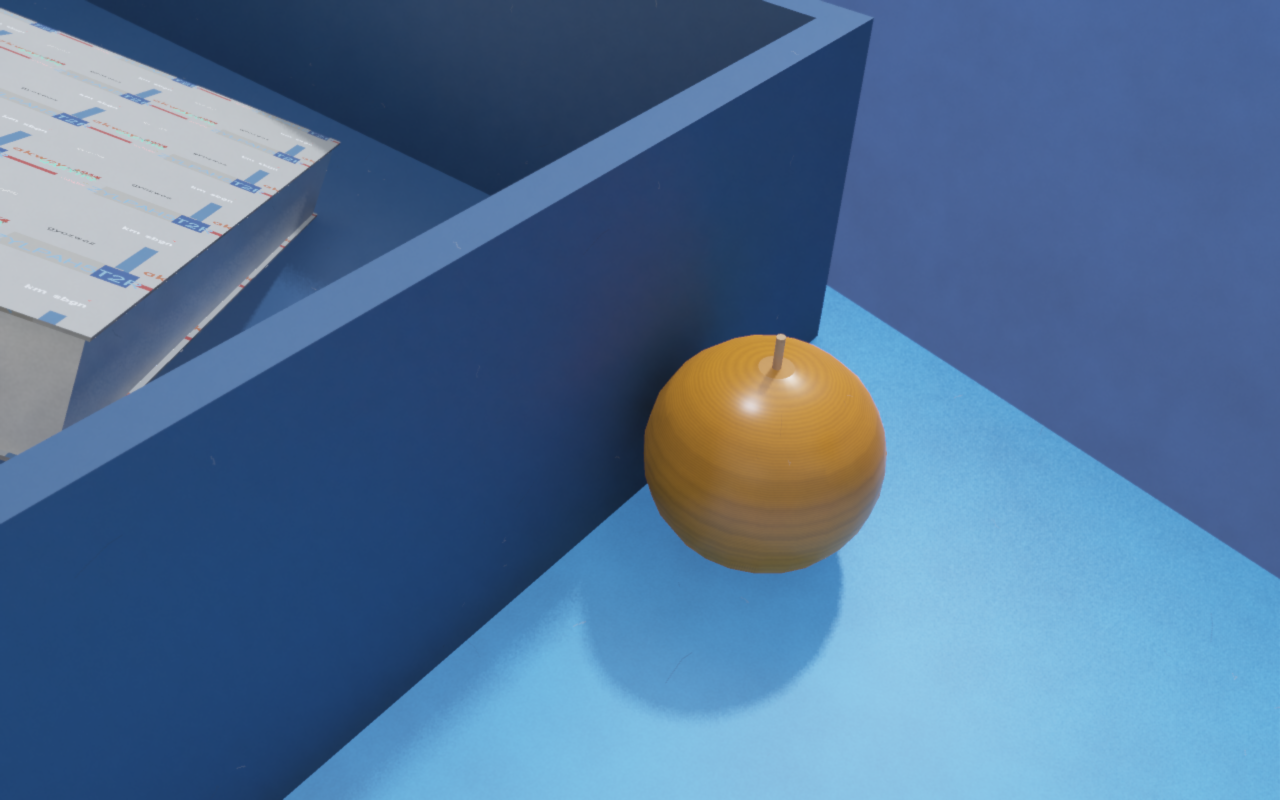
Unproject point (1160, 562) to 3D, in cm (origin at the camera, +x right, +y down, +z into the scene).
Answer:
(15.6, 4.9, 34.3)

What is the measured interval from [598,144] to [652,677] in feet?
0.456

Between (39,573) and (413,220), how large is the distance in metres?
0.295

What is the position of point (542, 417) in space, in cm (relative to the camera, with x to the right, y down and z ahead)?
(-2.5, 0.4, 29.3)

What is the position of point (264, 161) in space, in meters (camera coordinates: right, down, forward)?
(-0.126, -0.080, 0.385)

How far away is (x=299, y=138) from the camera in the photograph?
0.433 metres

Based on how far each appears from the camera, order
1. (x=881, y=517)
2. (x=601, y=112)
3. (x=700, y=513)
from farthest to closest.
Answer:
(x=601, y=112) > (x=881, y=517) > (x=700, y=513)

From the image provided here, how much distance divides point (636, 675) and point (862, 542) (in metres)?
0.084

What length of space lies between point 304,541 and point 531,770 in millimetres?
87

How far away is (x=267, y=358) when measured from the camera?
0.211 meters

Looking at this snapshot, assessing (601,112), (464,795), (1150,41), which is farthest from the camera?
(1150,41)

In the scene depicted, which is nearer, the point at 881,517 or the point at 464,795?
the point at 464,795

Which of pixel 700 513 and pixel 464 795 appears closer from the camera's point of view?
pixel 464 795

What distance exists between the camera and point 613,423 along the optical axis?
1.065 feet

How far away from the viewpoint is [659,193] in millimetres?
290

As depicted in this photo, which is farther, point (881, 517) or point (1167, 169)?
point (1167, 169)

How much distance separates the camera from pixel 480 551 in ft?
0.975

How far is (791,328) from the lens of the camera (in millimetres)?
399

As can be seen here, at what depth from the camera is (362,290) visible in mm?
228

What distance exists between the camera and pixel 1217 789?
28.6cm

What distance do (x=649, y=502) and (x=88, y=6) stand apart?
18.20 inches

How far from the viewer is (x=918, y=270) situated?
89.6 cm

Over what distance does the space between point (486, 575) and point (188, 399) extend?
0.120m
